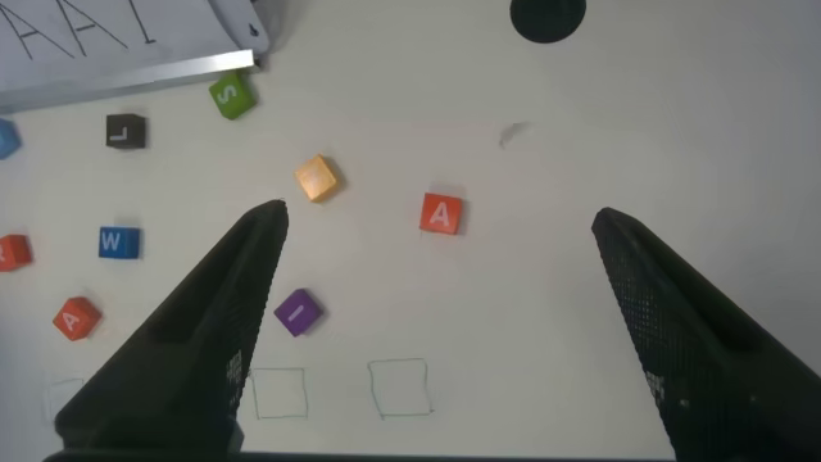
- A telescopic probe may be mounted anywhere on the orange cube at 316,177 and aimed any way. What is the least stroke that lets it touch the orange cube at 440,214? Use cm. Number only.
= 7.4
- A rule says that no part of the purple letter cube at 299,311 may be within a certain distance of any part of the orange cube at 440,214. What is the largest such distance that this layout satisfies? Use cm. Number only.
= 11.1
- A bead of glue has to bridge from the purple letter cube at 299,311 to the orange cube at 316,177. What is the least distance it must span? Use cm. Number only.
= 7.5
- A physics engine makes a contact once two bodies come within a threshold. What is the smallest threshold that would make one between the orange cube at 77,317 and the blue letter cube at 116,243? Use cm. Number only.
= 5.1
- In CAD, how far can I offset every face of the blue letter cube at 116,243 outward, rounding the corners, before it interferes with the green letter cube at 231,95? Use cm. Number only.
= 13.9
